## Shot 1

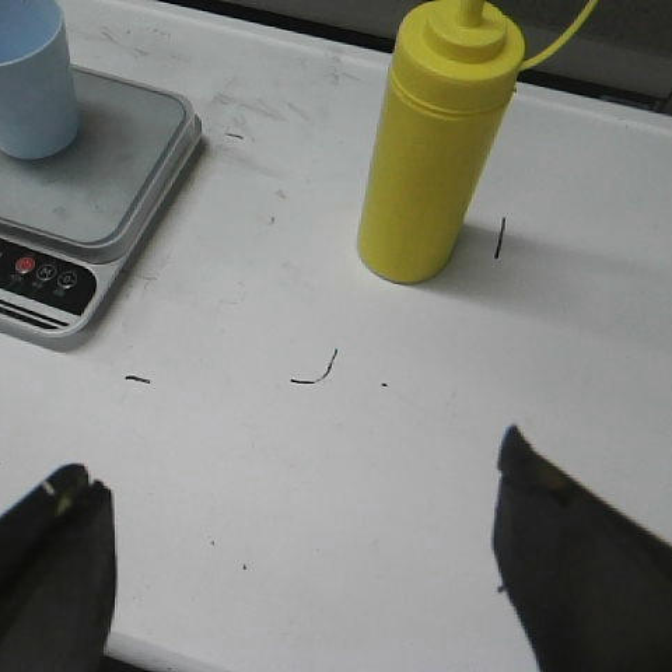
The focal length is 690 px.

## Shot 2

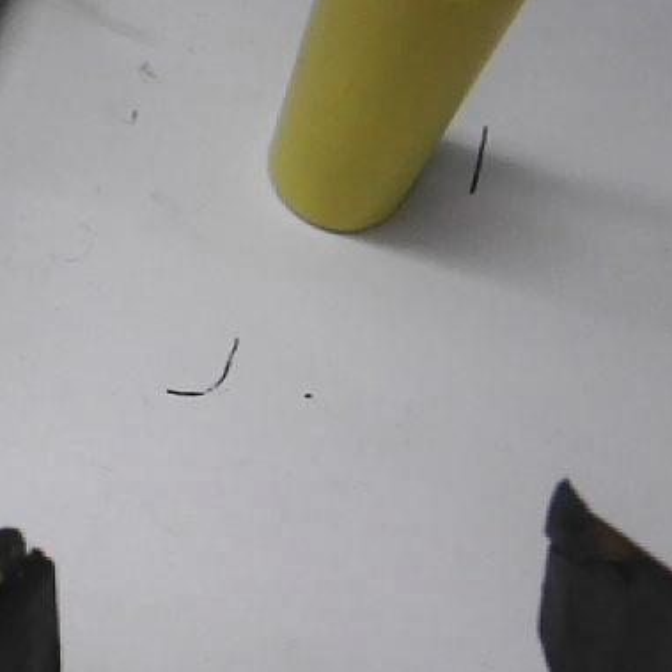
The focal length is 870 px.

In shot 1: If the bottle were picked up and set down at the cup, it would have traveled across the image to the left.
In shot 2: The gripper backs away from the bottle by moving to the left.
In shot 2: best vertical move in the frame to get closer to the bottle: up
